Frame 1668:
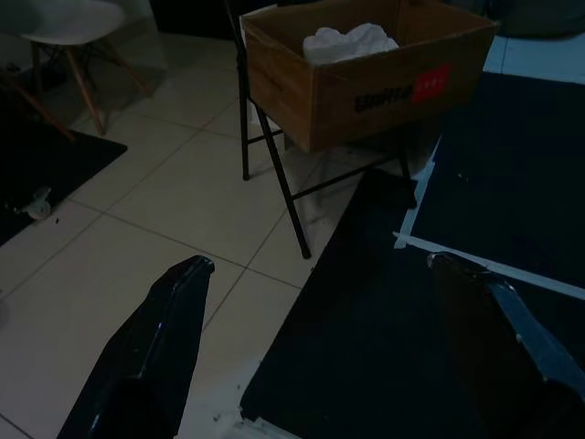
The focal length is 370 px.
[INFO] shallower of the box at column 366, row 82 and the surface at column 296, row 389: box at column 366, row 82
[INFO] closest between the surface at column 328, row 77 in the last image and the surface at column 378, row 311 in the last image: surface at column 328, row 77 in the last image
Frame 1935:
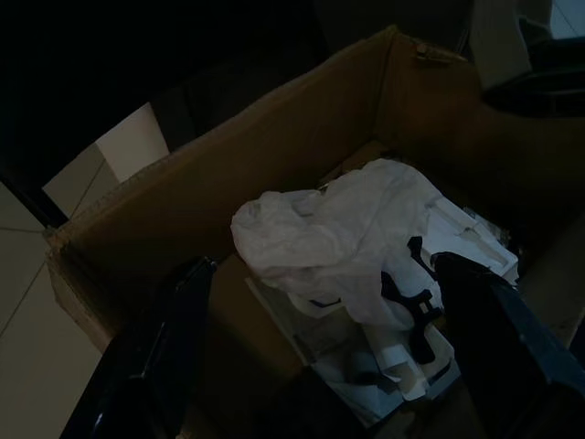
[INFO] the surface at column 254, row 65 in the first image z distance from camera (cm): 83.1
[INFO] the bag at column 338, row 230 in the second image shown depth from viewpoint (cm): 33.6
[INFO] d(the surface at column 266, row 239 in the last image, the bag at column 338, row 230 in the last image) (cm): 6.4
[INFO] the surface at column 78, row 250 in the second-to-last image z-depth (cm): 113.7
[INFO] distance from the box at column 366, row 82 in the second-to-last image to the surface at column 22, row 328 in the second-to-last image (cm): 100.9
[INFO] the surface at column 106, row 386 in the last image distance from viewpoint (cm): 6.5
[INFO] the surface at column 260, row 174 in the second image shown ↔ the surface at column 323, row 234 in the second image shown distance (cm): 12.4
